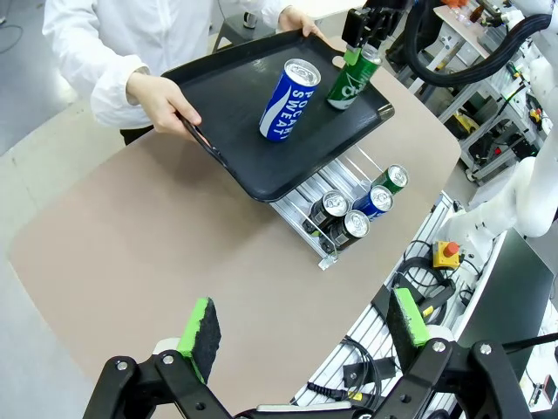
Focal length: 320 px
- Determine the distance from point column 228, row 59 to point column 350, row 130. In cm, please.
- About 27.3 centimetres
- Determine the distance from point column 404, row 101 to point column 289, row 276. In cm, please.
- About 70.7 centimetres
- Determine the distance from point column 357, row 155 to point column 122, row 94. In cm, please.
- About 56.4 centimetres
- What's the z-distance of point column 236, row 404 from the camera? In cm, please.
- About 49.0 centimetres
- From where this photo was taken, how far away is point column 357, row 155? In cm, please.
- About 77.6 centimetres
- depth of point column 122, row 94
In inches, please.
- About 17.7 inches
